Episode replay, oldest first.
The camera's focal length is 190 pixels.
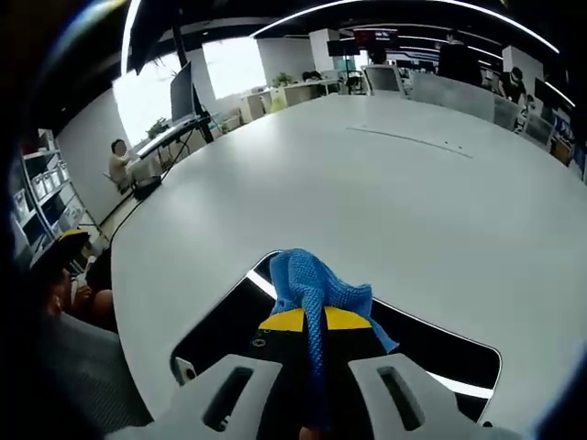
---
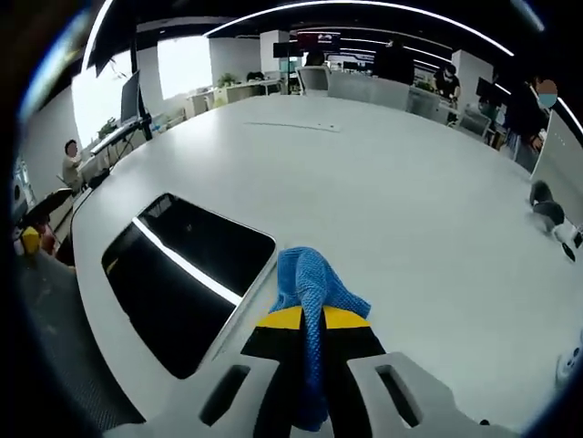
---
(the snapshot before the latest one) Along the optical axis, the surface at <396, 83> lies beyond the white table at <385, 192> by 111.0 cm.
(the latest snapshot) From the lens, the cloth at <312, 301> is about 10.4 cm away.
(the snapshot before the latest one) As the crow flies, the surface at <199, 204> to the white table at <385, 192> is 27.4 cm.
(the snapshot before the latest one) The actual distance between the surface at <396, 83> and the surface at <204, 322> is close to 206.2 cm.
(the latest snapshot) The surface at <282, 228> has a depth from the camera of 19.6 cm.
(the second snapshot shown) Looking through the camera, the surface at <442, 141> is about 45.6 cm away.
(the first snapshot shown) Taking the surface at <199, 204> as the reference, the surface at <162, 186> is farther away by 12.7 cm.
